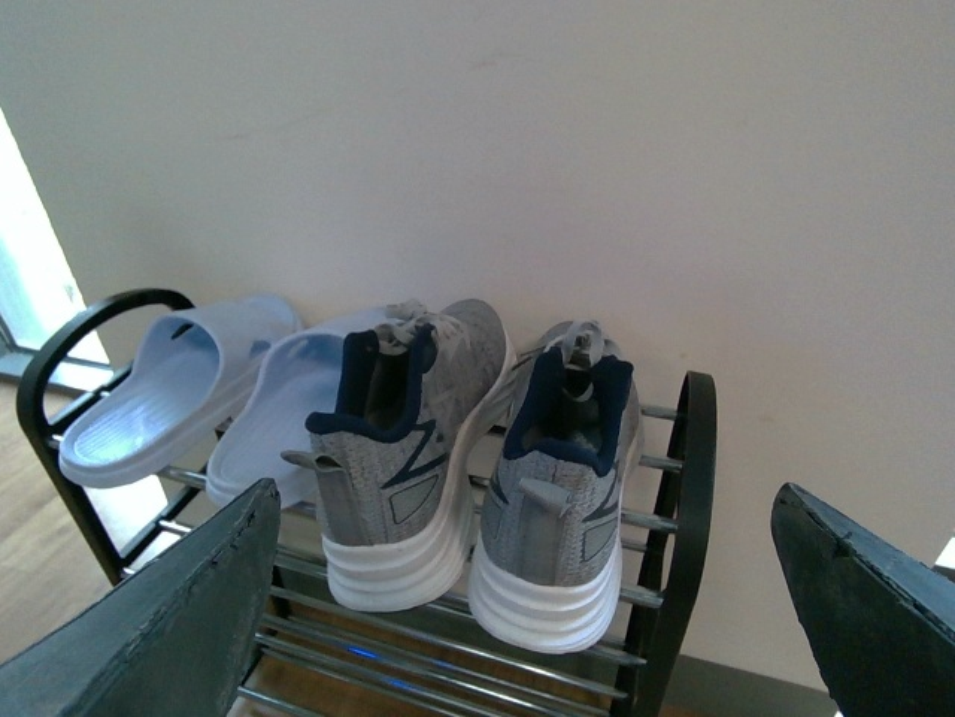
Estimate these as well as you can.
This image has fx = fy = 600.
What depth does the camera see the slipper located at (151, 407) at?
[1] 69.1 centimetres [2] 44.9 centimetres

[2] 44.9 centimetres

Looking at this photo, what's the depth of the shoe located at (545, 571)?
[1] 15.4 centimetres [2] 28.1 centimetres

[2] 28.1 centimetres

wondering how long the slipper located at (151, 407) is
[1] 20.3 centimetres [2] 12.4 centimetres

[1] 20.3 centimetres

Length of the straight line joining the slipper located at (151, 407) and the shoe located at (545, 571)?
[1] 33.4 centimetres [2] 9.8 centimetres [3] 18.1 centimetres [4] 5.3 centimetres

[1] 33.4 centimetres

